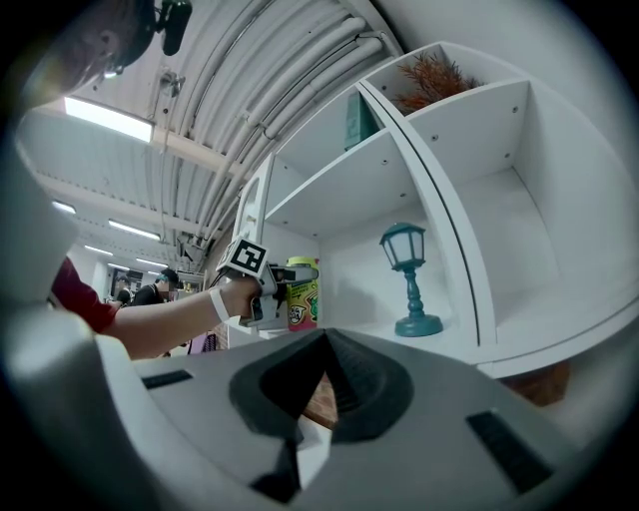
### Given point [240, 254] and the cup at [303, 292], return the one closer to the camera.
Pretty sure it's point [240, 254].

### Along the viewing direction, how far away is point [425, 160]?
The camera is 150 mm from point [425, 160].

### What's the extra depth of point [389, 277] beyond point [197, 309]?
Point [389, 277] sits 178 mm further back.

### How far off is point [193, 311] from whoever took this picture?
Around 201 mm.

